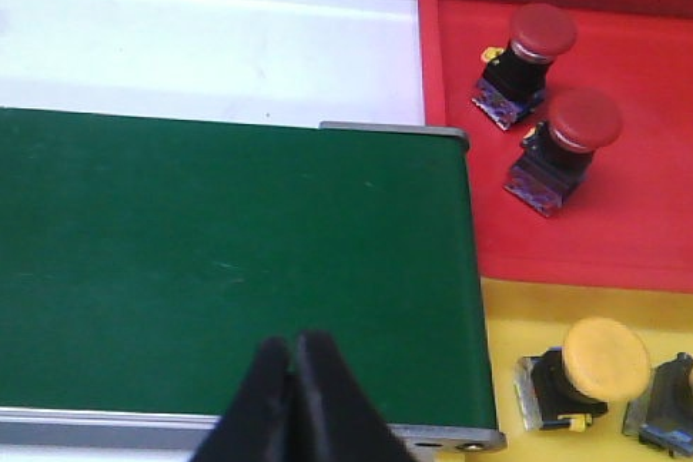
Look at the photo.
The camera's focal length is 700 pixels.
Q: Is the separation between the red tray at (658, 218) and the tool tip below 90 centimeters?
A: Yes.
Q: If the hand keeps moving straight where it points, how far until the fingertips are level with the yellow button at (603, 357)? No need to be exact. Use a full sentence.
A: The approach-axis offset between the TCP and the yellow button at (603, 357) is 16 centimeters.
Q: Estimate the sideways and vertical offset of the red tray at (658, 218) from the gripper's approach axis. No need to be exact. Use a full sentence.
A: It's 21 centimeters to the right and 9 centimeters down in the gripper's frame.
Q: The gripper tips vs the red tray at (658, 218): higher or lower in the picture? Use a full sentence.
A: In the picture, the gripper tips appear lower than the red tray at (658, 218).
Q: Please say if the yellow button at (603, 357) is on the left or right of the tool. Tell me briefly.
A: The yellow button at (603, 357) lies to the gripper's right.
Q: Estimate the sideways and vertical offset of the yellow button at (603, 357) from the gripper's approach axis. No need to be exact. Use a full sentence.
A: The gripper should go 13 centimeters to the right and 10 centimeters down.
